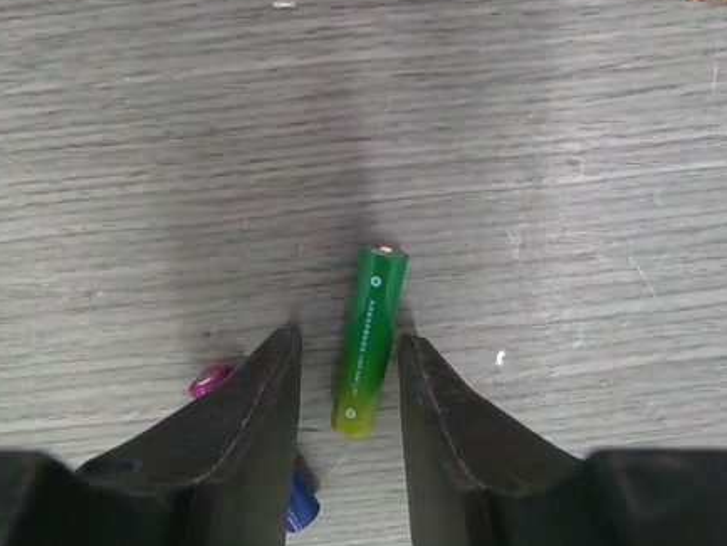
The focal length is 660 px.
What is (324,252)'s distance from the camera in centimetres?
14.6

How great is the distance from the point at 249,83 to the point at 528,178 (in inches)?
2.47

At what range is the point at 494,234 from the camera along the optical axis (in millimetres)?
146

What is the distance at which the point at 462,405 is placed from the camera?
0.10 meters

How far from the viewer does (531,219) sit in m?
0.14

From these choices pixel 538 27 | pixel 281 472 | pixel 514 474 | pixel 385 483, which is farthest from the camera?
pixel 385 483

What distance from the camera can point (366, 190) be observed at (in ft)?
0.47

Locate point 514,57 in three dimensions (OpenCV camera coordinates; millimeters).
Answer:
(31, -45, 136)

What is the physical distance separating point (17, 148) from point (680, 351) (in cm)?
15.6

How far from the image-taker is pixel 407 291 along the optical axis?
14.9 centimetres

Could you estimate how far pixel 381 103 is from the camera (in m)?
0.14

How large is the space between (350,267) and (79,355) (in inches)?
2.58

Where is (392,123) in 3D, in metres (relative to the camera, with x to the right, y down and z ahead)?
(0.006, -0.032, 0.139)

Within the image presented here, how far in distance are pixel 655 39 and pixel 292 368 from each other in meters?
0.10

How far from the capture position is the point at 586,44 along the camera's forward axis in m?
0.14

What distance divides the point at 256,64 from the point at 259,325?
0.186 feet

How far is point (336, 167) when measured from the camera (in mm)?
141

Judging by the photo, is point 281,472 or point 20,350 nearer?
point 281,472

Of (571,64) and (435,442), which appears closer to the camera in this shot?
(435,442)

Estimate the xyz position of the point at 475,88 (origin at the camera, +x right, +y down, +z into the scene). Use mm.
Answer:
(23, -39, 137)

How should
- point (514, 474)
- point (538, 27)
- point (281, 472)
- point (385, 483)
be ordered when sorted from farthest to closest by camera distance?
point (385, 483)
point (538, 27)
point (281, 472)
point (514, 474)

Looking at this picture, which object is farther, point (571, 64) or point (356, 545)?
point (356, 545)

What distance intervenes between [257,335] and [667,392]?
0.323 ft
